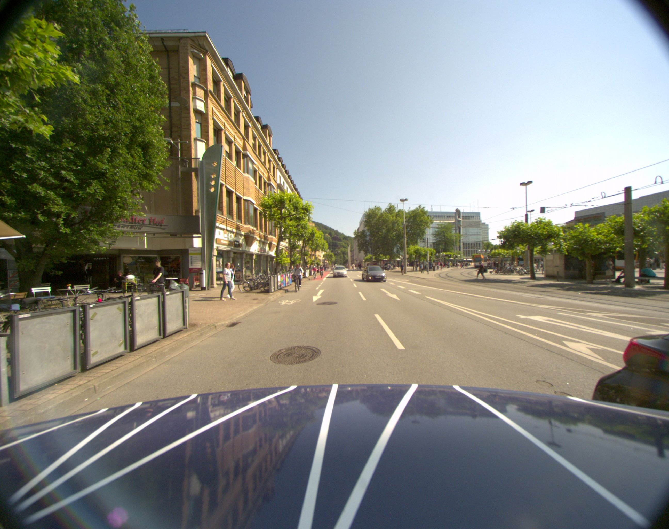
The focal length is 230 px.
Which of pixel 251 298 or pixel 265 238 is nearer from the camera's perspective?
pixel 251 298

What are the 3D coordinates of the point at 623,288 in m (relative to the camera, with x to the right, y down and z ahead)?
(16.89, 1.26, 13.79)

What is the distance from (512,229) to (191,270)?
27339mm

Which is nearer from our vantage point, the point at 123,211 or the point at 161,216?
the point at 123,211

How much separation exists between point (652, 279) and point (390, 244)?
162ft

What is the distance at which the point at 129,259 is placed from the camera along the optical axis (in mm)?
14598

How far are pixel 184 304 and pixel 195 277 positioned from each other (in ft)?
40.4

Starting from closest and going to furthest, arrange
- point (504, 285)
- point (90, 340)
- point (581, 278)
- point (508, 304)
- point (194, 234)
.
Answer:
point (90, 340), point (508, 304), point (194, 234), point (504, 285), point (581, 278)

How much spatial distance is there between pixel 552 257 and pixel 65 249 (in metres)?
33.2

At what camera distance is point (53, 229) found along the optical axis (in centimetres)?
805

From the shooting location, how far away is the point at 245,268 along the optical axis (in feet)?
68.5

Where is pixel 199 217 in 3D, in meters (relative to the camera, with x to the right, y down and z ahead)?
(-8.22, -2.99, 14.21)

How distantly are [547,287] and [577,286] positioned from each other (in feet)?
5.32

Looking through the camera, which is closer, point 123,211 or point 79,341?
point 79,341

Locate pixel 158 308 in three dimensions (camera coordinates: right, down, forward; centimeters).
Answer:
(-360, 84, 477)

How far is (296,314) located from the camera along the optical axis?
8.16m

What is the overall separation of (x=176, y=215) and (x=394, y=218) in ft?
163

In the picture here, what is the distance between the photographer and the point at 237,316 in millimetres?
8140

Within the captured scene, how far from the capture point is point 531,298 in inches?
426

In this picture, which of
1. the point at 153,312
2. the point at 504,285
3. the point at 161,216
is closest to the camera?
the point at 153,312

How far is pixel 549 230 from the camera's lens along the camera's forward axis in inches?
802

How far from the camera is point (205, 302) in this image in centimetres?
1050

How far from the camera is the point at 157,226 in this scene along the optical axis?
44.0ft
